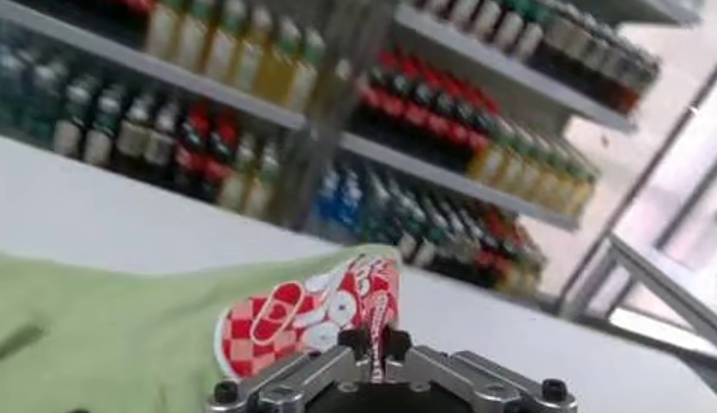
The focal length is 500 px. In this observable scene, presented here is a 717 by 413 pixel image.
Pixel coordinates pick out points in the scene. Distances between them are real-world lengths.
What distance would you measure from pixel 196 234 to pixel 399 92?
38.49 inches

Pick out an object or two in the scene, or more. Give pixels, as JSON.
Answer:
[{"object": "printed fabric", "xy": [306, 315]}]

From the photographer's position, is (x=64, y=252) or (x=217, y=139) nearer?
(x=64, y=252)

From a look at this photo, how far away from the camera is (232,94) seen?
1.23 m

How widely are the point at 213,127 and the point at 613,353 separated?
1.07 metres

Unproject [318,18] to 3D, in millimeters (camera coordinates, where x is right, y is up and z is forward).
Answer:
(-120, 554, 1470)

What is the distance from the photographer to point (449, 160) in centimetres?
149.1

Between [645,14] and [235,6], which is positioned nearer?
[235,6]

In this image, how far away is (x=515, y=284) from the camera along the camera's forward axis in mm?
1656

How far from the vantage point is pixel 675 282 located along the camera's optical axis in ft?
4.06

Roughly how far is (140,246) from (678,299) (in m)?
1.27

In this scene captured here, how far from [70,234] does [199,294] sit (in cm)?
12.0

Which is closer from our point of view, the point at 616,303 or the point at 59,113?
the point at 59,113

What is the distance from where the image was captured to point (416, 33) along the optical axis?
1528 mm

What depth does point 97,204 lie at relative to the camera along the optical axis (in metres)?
0.45

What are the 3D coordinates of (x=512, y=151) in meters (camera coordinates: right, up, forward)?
(0.462, 0.164, 1.497)

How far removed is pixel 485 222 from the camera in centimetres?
165.6

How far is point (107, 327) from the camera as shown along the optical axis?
347 millimetres
